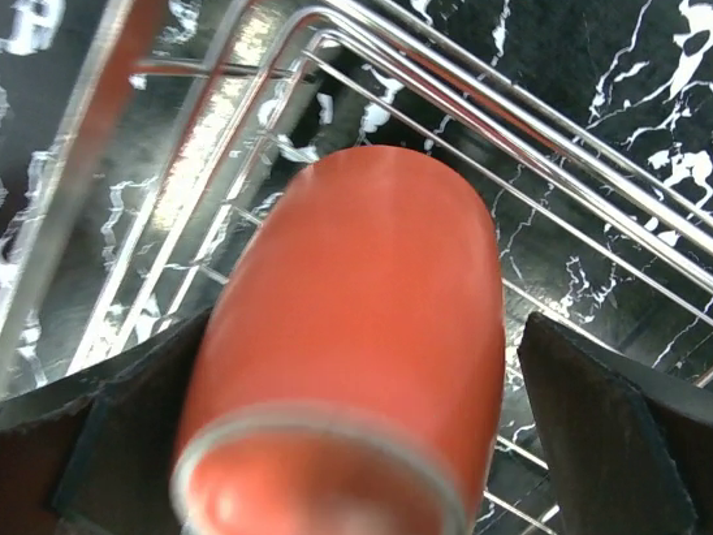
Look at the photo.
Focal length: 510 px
Which one is more distant from the lens: the surface at (x=683, y=369) or the surface at (x=107, y=462)?
1. the surface at (x=683, y=369) 2. the surface at (x=107, y=462)
1
Farther one, the surface at (x=574, y=85) or the surface at (x=94, y=534)?
1. the surface at (x=94, y=534) 2. the surface at (x=574, y=85)
2
In this picture, how far from the camera is the surface at (x=331, y=300)?
1. 20 cm 2. 10 cm 3. 42 cm
2
How much distance separates the camera from the surface at (x=532, y=149)?
1. 41 cm 2. 86 cm 3. 19 cm 4. 182 cm
3
In this picture, how far from the camera is the surface at (x=441, y=123)?
1. 53 cm 2. 32 cm 3. 19 cm 4. 12 cm
3
Judging from the image, how far is the surface at (x=574, y=85) from the surface at (x=107, y=462)?
1. 38 cm 2. 78 cm 3. 18 cm 4. 161 cm
3
